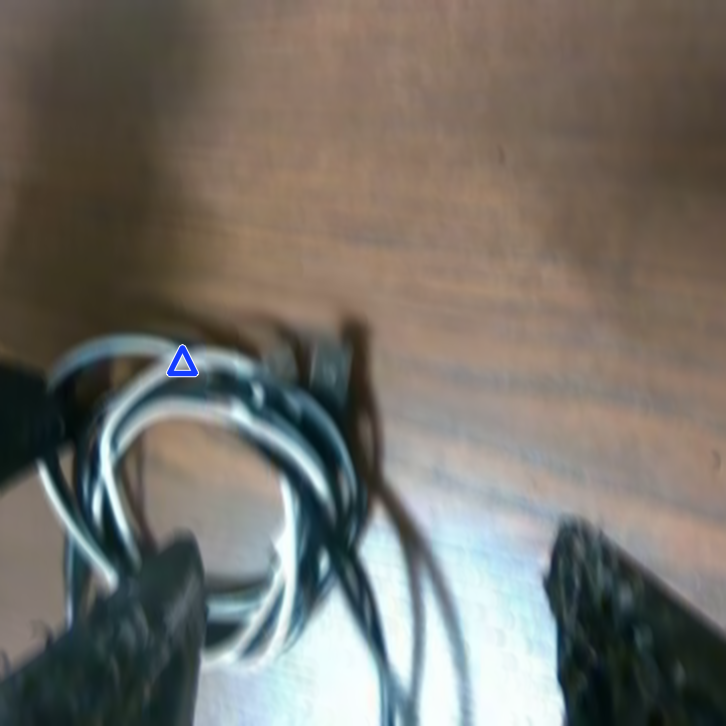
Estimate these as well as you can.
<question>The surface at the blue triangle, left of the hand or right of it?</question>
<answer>left</answer>
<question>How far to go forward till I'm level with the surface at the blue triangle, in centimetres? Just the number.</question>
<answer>13.5</answer>
